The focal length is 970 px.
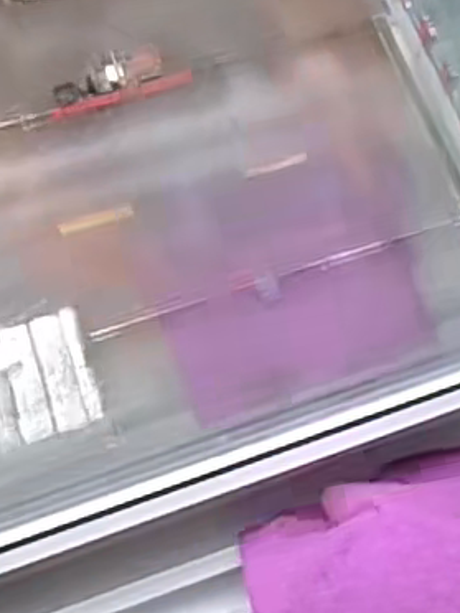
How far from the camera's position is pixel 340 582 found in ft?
1.534

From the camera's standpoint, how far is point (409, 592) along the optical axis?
46.0cm

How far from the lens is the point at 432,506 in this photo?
21.01 inches

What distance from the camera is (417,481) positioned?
56.7 cm

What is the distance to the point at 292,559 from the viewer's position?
495 millimetres

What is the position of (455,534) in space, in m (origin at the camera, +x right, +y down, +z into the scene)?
(0.113, 0.113, 0.491)

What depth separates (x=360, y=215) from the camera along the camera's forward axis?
0.927 m

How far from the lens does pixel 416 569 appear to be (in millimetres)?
471

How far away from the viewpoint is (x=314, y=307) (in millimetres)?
969

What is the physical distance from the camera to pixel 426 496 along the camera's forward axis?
0.543 meters
